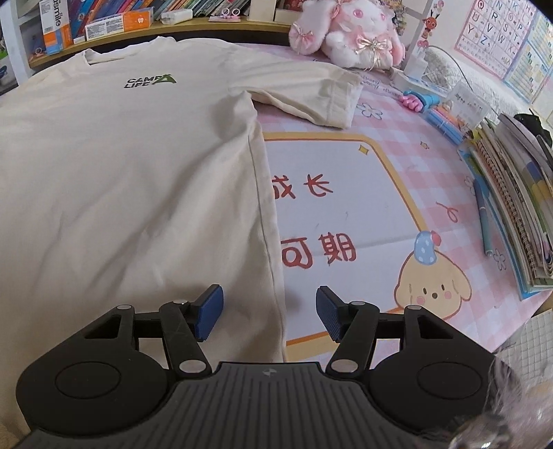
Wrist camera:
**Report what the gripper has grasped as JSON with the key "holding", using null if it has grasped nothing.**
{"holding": null}

**Work out how far the plush rabbit at pixel (349, 31) is from the camera's viewpoint.**
I'd estimate 34.7 centimetres.

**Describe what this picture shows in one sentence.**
A black two-fingered gripper is open over a cream garment spread on a pink checked mat, with a pink plush toy and books around the edges.

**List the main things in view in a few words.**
garment, patterned mat, plush toy, books, black gripper

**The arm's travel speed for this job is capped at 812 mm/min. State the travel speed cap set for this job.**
The travel speed is capped at 812 mm/min.

**From the camera's point of view, is the point at (68, 328) more than 33 centimetres away?**
No

